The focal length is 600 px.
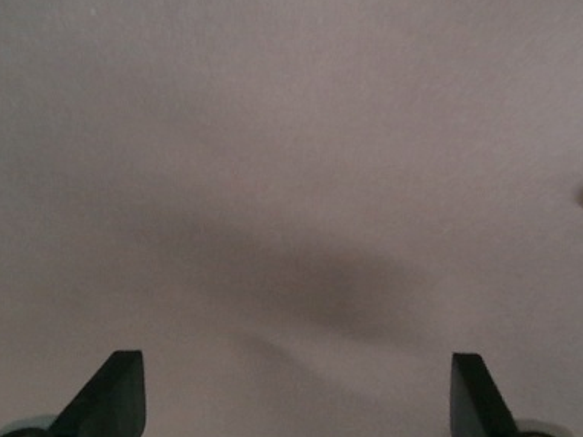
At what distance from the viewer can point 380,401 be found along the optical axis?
0.20 m

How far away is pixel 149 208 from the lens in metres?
0.19

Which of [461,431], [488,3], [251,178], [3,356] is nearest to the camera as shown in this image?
[461,431]

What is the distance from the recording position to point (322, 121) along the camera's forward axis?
0.587ft

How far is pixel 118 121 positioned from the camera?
0.620 ft

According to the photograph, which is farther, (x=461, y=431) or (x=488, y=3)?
(x=488, y=3)

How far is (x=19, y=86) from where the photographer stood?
191 mm

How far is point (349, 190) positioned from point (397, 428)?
0.08 meters

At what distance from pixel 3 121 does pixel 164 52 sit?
0.06 m

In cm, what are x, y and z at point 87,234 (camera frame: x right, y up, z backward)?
(-6.6, -0.5, -20.0)

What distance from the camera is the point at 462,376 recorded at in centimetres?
14.0

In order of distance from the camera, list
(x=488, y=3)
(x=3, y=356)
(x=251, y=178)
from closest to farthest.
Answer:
(x=488, y=3) → (x=251, y=178) → (x=3, y=356)

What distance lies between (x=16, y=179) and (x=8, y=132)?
0.051ft

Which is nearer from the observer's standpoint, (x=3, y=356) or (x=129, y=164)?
(x=129, y=164)

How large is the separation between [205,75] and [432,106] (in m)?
0.07

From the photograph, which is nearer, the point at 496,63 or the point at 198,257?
the point at 496,63

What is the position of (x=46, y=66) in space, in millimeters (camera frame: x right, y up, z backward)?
(-77, 48, -188)

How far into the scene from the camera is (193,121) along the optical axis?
0.607 ft

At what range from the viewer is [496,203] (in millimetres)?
177

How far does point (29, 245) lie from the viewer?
204 millimetres

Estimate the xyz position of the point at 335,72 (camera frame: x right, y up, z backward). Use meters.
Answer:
(0.013, 0.044, -0.175)

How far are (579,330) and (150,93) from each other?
153 millimetres

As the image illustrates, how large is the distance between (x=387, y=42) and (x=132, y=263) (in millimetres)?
108
